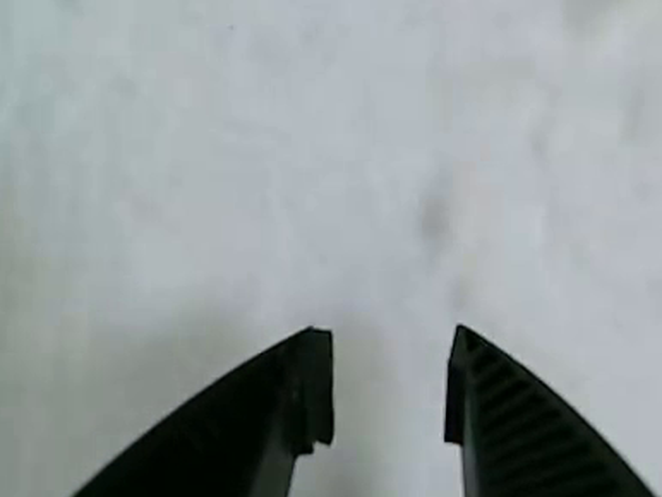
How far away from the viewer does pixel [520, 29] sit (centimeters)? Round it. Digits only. 17
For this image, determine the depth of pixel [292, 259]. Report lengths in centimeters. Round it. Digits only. 17
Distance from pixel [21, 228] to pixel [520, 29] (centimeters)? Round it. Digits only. 12
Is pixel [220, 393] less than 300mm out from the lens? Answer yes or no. Yes
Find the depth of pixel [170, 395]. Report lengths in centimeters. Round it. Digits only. 16
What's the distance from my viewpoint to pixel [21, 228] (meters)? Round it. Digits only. 0.18
